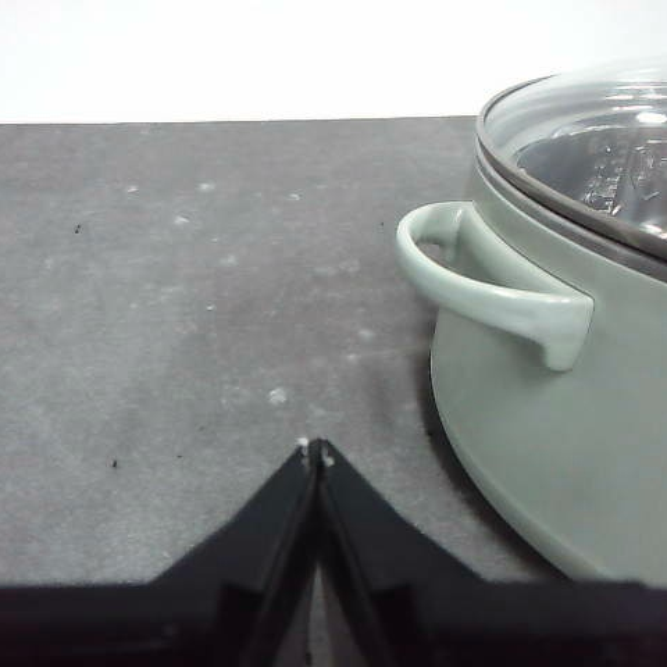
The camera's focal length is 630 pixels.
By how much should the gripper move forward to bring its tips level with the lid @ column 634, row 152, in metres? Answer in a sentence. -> The forward distance from the fingertips along the tool axis to the lid @ column 634, row 152 is 0.208 m.
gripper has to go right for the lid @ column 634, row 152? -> Yes
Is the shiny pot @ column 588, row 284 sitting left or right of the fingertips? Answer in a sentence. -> To reach the shiny pot @ column 588, row 284, the hand has to go right.
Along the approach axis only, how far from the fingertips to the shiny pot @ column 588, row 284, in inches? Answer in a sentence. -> The shiny pot @ column 588, row 284 lies ahead of the gripper tips, along the gripper axis, by 1.9 in.
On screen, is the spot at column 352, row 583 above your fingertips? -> No.
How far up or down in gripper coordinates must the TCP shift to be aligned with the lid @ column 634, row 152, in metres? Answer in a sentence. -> For the arm to point straight at the lid @ column 634, row 152, its up/down shift in gripper coordinates is 0.047 m up.
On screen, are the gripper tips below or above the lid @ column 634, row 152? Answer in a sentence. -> The gripper tips appear below the lid @ column 634, row 152 in the photo.
